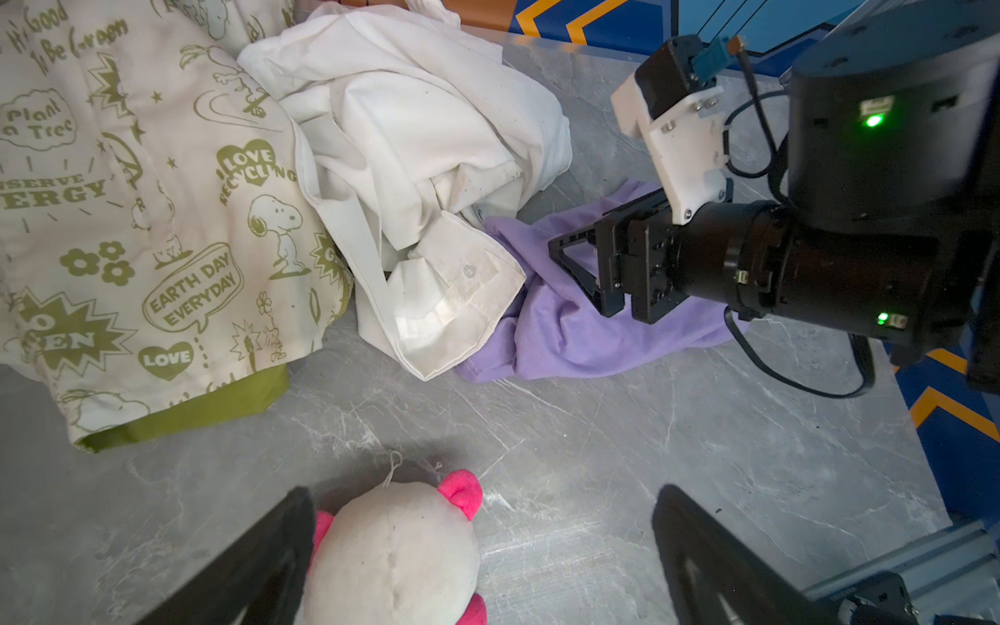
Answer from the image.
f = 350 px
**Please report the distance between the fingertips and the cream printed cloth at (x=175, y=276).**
Approximately 10.8 in.

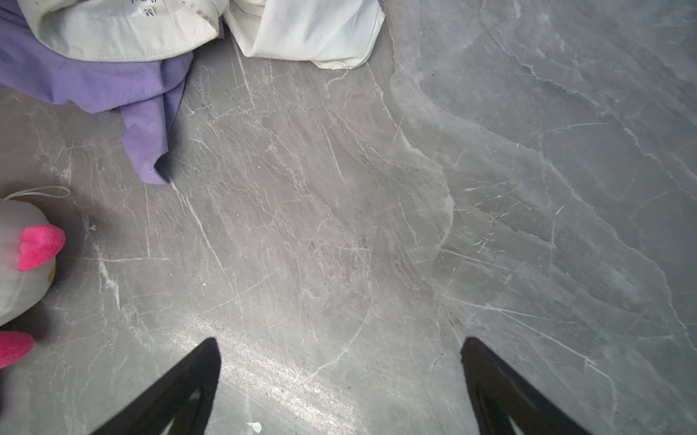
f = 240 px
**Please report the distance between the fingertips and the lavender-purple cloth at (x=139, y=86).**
Approximately 12.3 in.

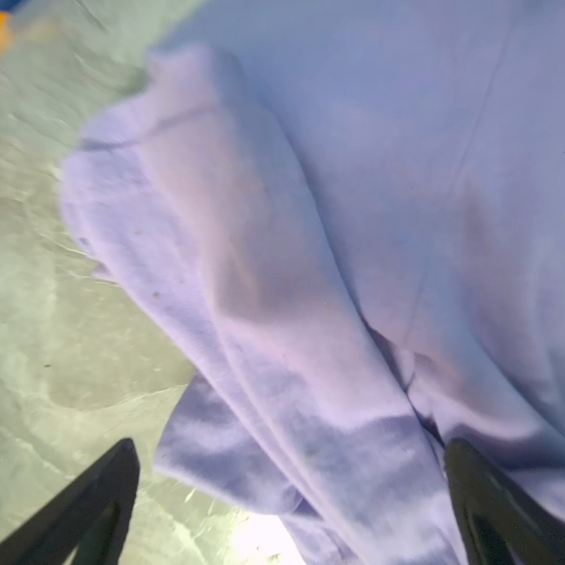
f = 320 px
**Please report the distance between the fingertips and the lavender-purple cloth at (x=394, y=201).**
Approximately 4.4 in.

